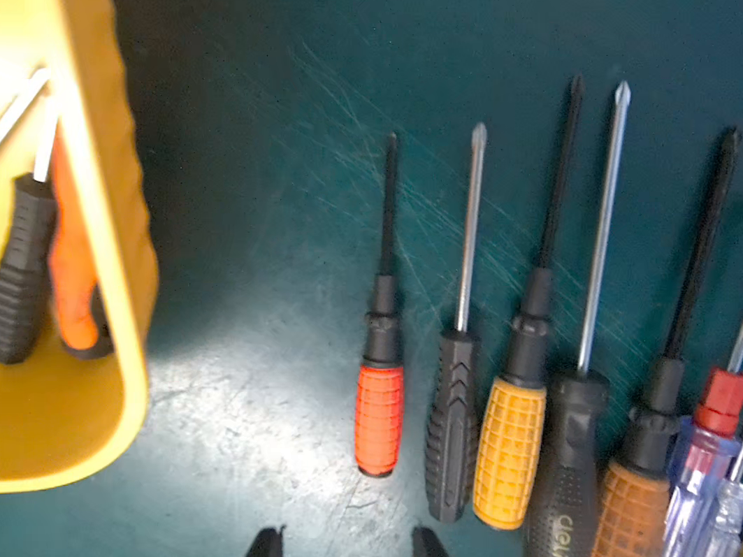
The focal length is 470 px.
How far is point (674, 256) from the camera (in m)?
0.177
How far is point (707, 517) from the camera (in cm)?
17.7
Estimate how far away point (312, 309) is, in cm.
19.0
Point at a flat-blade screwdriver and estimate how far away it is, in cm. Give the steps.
Position in the image: (450, 437)
Endpoints: (443, 521), (483, 124)
Size in the image = √((483 − 443)² + (521 − 124)²) = 399 px
Real size ≈ 14.5 cm
Depth = focal length × real size ÷ size in the image = 470 × 14.5 ÷ 399 = 17.1 cm
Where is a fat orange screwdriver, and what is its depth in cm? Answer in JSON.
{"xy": [380, 393], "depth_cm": 17.8}
